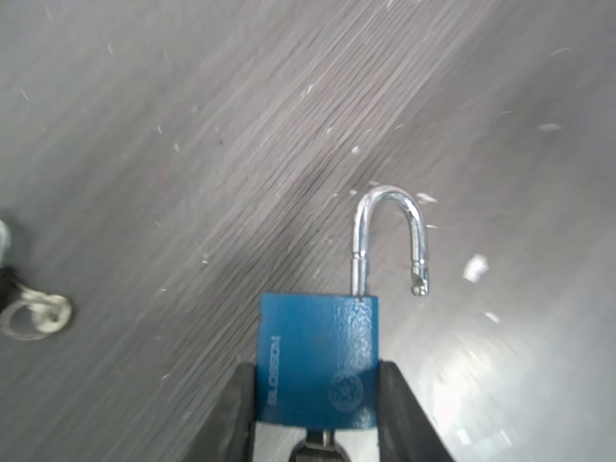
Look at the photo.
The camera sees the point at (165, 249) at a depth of 6.2 inches.
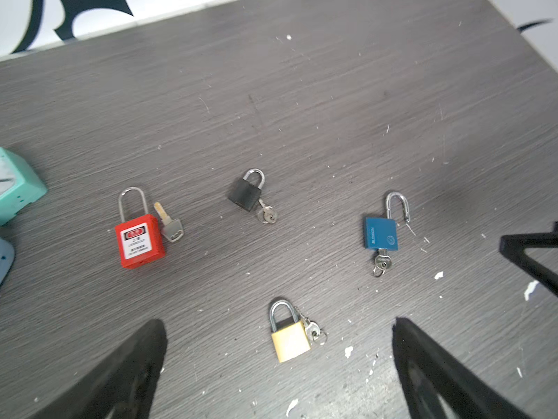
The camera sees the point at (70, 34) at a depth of 14.7 inches.
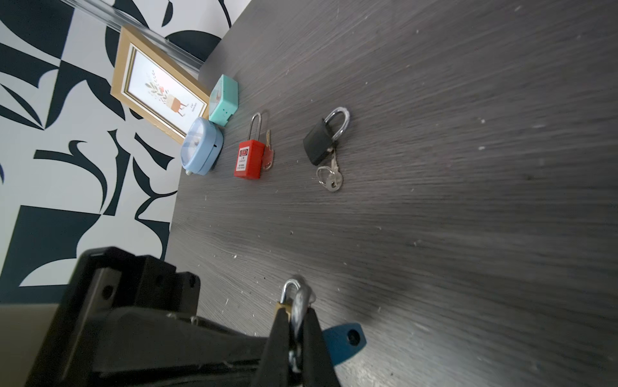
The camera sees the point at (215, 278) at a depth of 13.2 inches.
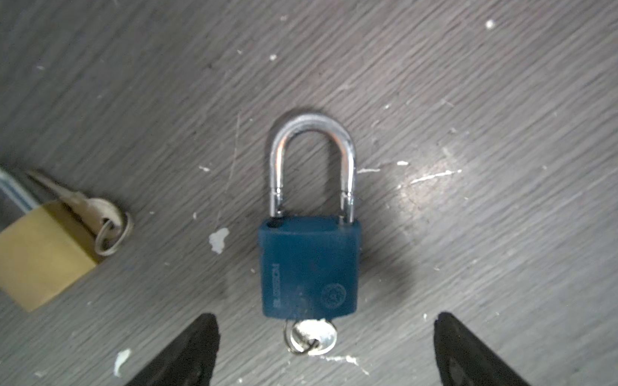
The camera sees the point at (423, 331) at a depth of 4.6 inches.
